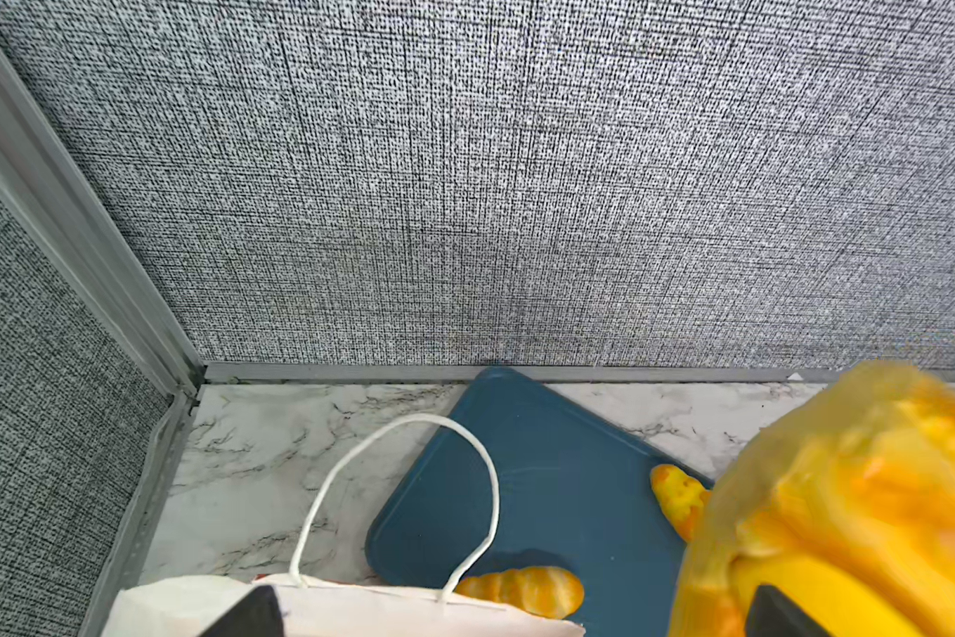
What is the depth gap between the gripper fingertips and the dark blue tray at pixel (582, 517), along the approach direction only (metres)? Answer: Around 0.302 metres to go.
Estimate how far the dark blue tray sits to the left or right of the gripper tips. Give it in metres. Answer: Something like 0.086 metres to the right.
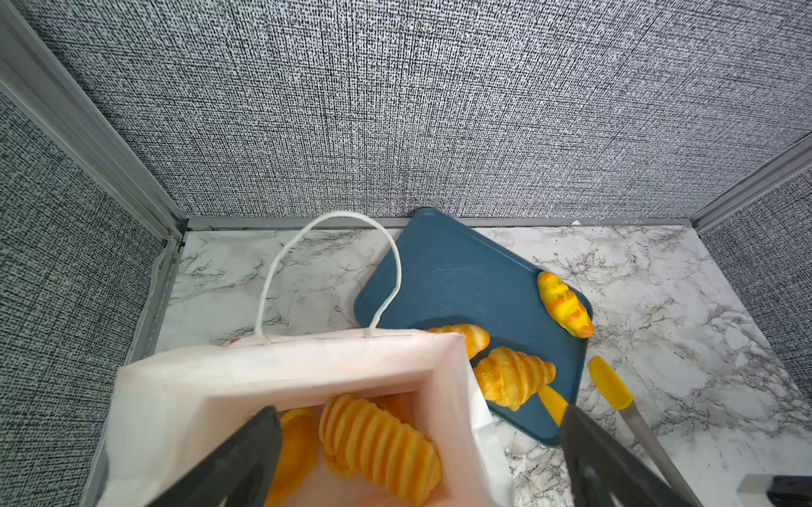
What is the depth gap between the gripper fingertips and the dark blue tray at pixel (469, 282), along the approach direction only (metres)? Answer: Around 0.372 metres to go.
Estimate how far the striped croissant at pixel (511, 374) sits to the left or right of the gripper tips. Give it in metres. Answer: Something like 0.135 metres to the right.
